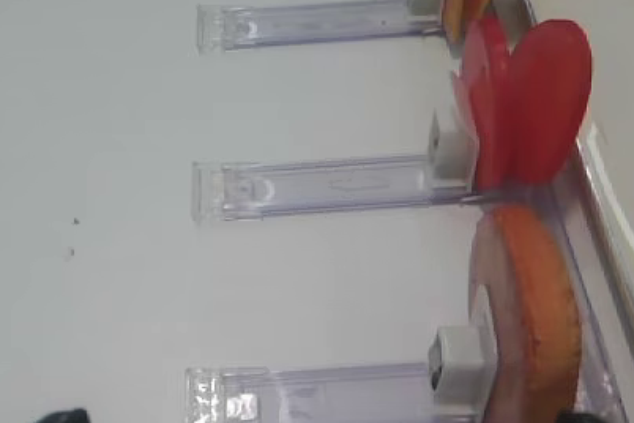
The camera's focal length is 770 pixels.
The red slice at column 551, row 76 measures 3.3 cm across.
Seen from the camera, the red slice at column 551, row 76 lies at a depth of 34.4 cm.
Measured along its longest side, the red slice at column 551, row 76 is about 7.4 cm.
